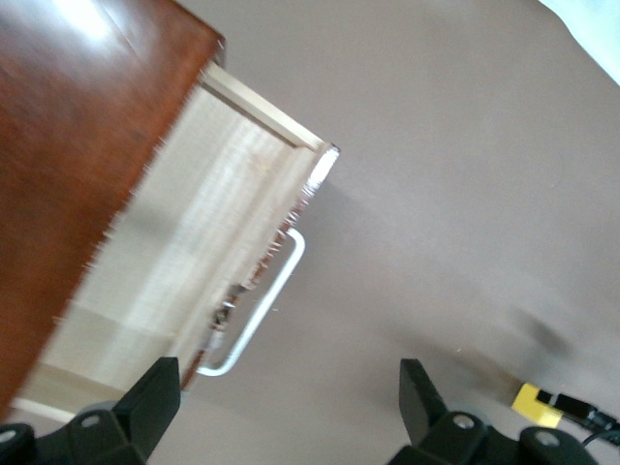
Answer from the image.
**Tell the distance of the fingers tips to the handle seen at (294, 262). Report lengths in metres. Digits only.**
0.350

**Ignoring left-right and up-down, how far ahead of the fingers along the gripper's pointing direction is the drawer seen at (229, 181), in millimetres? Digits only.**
207

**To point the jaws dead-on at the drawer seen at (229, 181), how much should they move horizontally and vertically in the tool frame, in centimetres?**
7.1 left and 9.8 up

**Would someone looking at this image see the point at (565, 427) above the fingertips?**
no

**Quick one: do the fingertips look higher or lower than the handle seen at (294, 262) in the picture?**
lower

